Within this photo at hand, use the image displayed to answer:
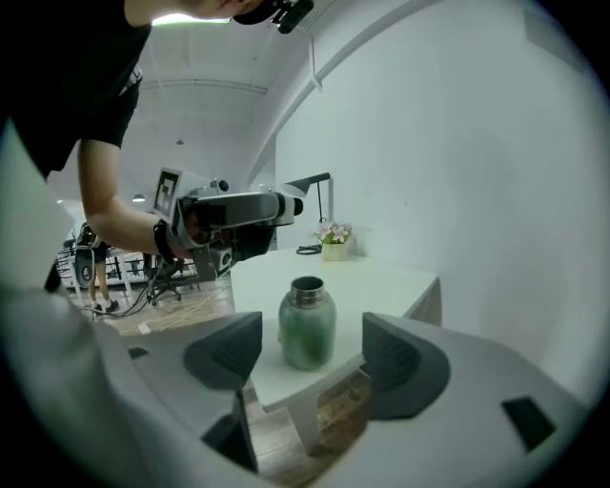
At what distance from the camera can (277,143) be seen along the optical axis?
1.70 meters

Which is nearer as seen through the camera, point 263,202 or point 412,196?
point 263,202

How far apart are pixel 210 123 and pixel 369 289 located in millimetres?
4748

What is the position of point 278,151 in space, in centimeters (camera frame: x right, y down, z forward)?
(-39.0, -119.4, 167.4)

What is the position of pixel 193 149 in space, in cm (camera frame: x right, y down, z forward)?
(-335.8, -270.8, 306.0)

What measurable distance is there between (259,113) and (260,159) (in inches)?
45.26

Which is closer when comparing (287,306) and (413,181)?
(287,306)

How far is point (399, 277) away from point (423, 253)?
0.16 metres

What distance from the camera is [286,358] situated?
16.3 centimetres

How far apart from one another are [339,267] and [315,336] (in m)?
0.44

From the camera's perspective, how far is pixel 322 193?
0.96 meters

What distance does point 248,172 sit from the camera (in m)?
3.64

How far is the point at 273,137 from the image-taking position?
1845 mm

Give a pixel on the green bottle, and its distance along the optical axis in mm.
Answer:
(307,327), 142 mm

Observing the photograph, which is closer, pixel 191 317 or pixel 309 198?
pixel 309 198

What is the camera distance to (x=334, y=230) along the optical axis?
60.3cm

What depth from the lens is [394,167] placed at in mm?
517

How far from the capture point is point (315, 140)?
969mm
